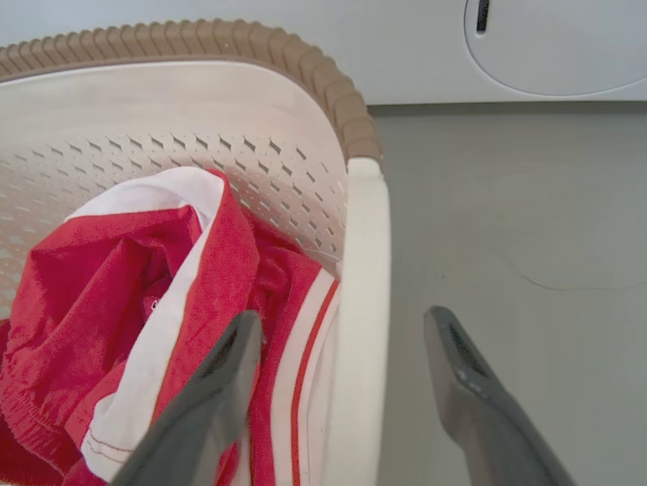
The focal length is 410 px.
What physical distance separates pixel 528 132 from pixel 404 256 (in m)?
0.122

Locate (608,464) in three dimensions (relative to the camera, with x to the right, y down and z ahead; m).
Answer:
(0.151, 0.117, 0.205)

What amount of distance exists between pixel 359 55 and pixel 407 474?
23.5 cm

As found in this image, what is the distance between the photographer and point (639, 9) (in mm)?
169

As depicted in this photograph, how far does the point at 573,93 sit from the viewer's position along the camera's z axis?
8.84 inches

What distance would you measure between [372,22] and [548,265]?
0.176 meters

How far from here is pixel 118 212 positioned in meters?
0.198

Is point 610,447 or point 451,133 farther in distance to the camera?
point 451,133

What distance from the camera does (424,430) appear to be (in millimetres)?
232

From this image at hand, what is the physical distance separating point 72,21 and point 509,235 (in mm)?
280

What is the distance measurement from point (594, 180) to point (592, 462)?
169mm

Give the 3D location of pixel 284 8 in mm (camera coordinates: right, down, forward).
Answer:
(-18, -111, 195)

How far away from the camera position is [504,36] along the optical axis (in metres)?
0.194

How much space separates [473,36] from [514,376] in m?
0.186

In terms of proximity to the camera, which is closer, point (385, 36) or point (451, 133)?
point (385, 36)

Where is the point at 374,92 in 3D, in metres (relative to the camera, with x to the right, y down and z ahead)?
(0.031, -0.091, 0.247)

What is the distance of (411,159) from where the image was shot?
0.291 m

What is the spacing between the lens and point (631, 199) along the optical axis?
24.9 cm

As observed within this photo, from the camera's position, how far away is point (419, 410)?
0.235 meters

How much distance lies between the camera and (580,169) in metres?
0.262
